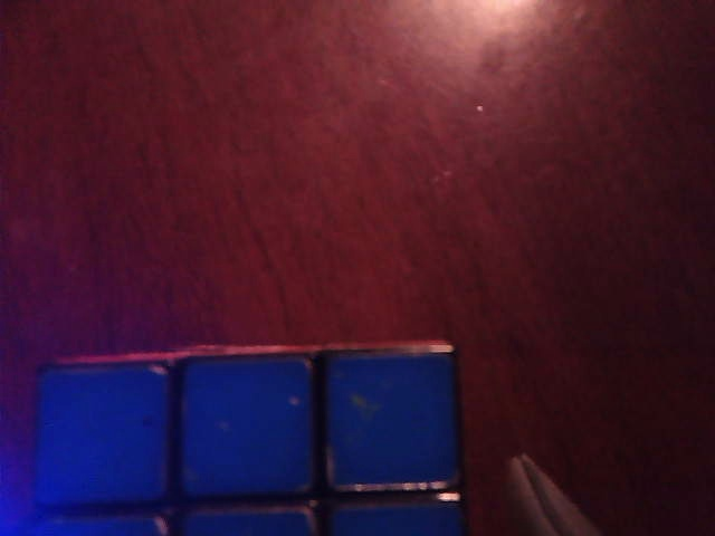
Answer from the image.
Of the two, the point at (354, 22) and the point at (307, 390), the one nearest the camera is the point at (307, 390).
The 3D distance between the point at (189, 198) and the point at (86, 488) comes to 0.08 metres.
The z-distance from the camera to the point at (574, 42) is 0.14 metres.
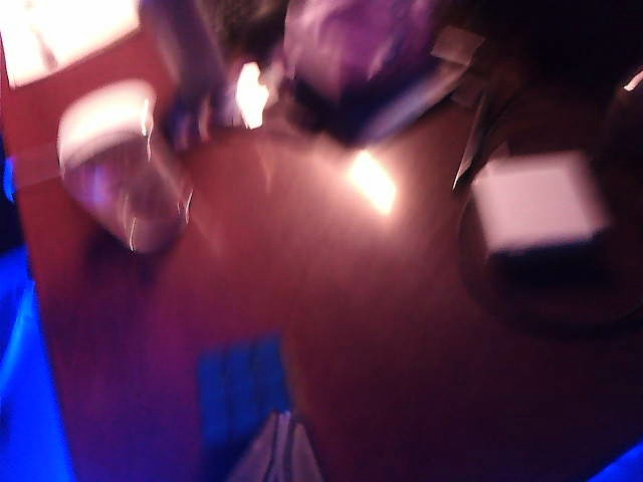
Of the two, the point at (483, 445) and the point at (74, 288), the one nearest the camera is the point at (483, 445).
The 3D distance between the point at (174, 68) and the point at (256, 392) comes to 0.39 metres.
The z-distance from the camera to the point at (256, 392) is 0.29 metres.
